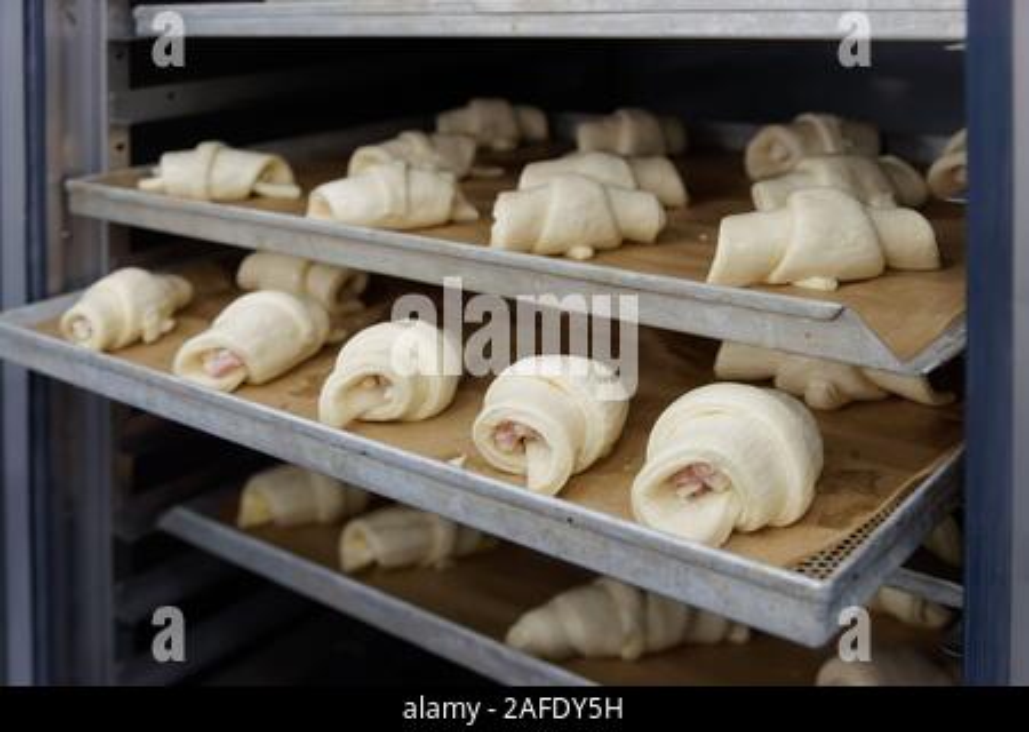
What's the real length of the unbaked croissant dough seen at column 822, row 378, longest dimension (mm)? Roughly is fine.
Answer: Maybe 134 millimeters.
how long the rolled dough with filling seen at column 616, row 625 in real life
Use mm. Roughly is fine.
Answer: About 148 millimeters.
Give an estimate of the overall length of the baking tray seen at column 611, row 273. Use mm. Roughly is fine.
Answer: It's 476 millimeters long.
